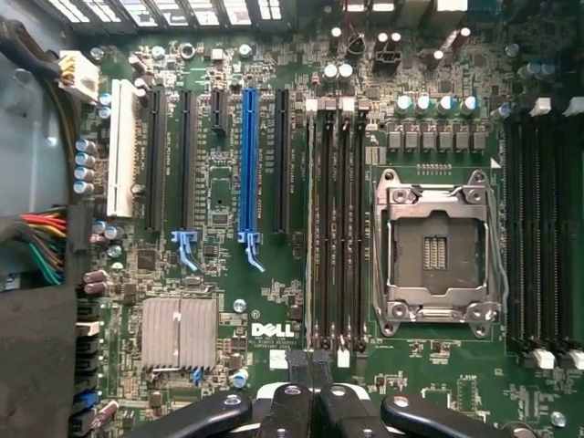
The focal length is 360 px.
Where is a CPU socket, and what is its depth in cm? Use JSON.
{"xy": [432, 239], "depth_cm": 22.3}
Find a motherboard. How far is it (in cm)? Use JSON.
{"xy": [335, 189], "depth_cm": 22.8}
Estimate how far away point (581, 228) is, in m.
0.22
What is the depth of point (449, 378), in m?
0.22
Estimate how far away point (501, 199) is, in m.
0.23
